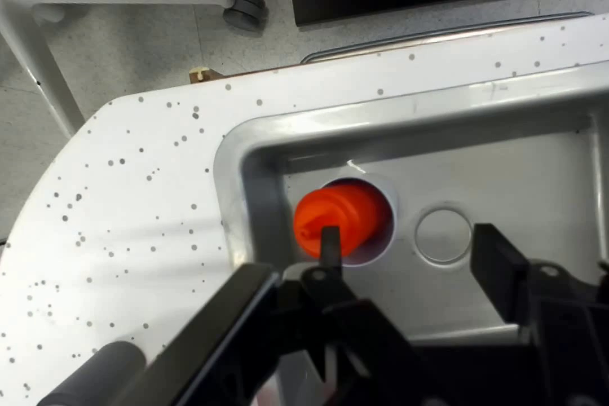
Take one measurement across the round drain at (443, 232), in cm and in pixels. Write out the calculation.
Physical size: about 3.8 cm
Opposite edges: (443, 208), (443, 264)
Size in pixels = 264 - 208 = 56 px
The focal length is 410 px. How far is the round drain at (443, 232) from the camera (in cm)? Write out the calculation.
Distance from the camera = focal length * physical size / size in pixels = 410 * 3.8 / 56 = 27.8 cm
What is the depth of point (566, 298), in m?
0.107
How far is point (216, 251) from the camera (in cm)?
22.8
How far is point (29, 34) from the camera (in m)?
0.616
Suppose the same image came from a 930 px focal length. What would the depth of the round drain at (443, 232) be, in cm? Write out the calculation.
Distance from the camera = focal length * physical size / size in pixels = 930 * 3.8 / 56 = 63.1 cm
